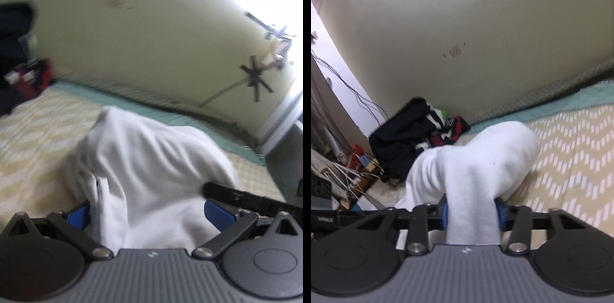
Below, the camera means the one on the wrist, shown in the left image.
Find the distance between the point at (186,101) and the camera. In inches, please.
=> roughly 20.1 inches
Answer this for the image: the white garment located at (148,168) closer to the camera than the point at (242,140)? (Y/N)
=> Y
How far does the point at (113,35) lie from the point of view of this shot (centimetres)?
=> roughly 33.4 centimetres
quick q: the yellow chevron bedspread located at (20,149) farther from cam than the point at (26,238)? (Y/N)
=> Y
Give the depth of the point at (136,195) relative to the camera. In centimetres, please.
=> roughly 14.4 centimetres
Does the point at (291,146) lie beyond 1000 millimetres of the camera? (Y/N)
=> N
